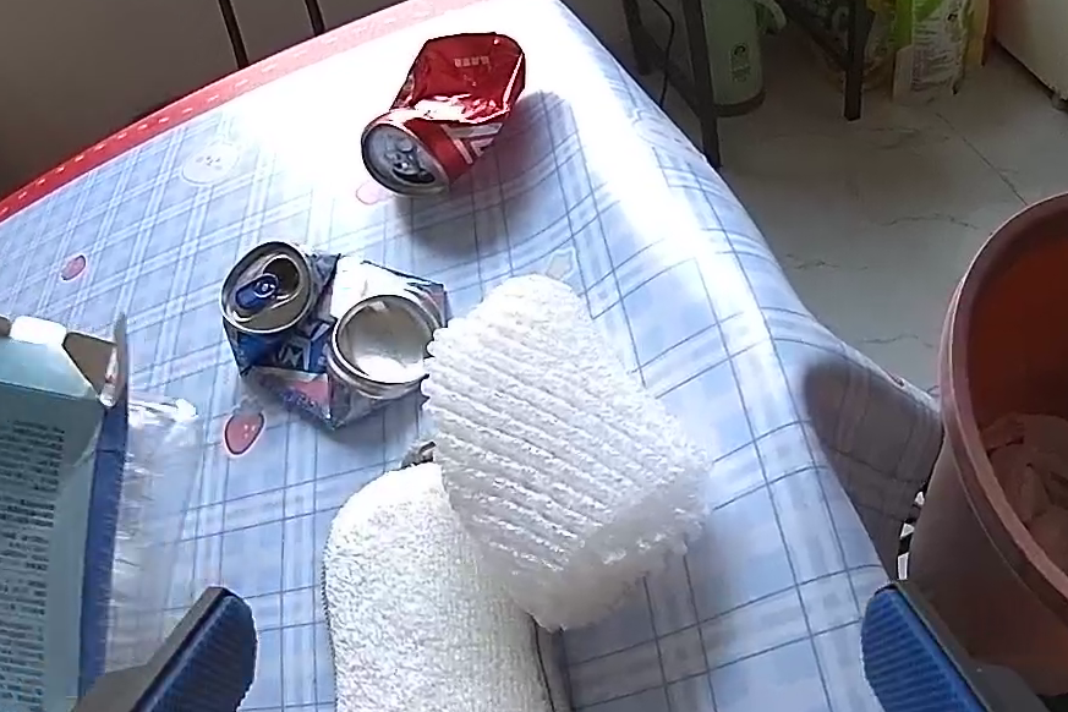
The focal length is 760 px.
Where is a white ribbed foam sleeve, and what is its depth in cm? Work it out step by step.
Location: (571, 475)
Endpoints: (463, 521), (638, 379)
Span in pixels = sqrt((638 - 463)^2 + (521 - 379)^2) = 225 px
True span ≈ 7.2 cm
Distance = focal length * true span / span in pixels = 760 * 7.2 / 225 = 24.3 cm
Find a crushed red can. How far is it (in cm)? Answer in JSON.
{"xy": [449, 110], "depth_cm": 39.5}
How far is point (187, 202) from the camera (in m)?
0.481
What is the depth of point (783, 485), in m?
0.226
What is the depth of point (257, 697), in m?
0.272
